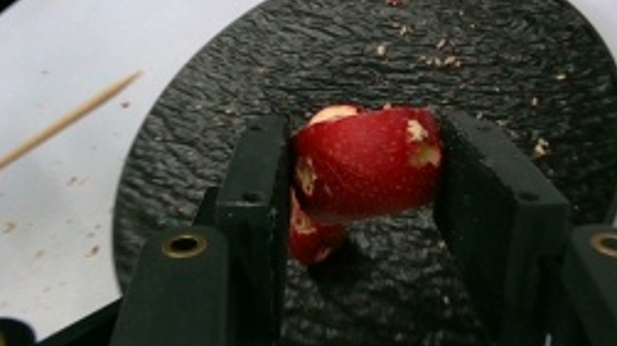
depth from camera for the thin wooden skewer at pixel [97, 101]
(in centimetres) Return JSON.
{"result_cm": 33.8}
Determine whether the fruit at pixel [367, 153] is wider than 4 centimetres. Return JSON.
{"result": false}
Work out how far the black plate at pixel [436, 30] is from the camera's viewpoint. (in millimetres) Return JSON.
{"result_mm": 239}
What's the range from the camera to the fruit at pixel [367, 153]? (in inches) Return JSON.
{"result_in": 3.6}
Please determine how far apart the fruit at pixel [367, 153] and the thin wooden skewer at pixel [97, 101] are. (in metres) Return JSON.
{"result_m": 0.288}
